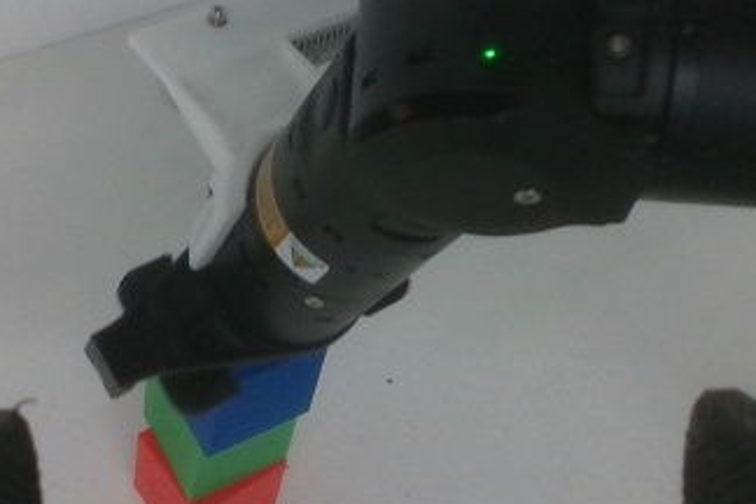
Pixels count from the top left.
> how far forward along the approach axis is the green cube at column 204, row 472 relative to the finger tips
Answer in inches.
10.5
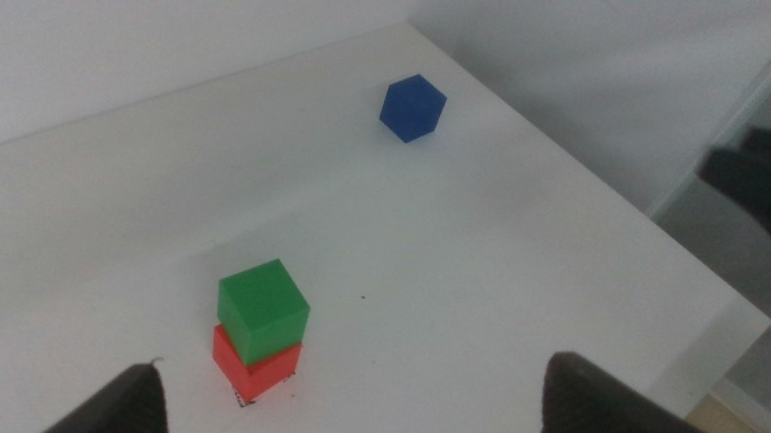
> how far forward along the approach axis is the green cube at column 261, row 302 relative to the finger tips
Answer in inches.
11.2
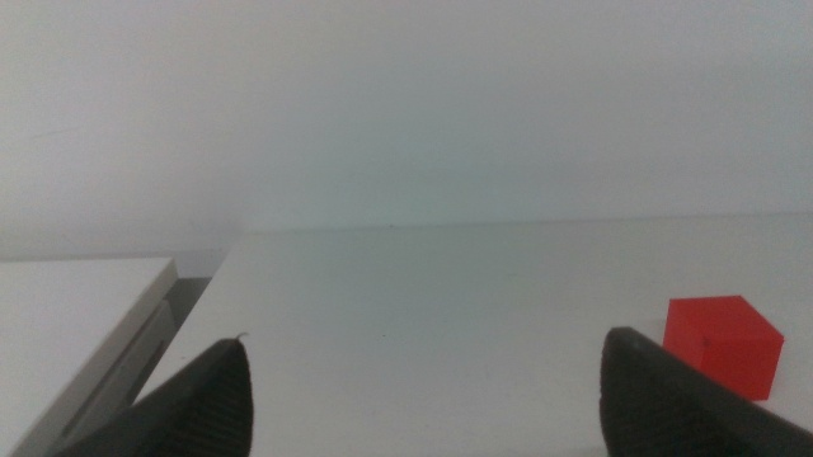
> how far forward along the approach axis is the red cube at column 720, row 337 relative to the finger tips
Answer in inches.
8.0
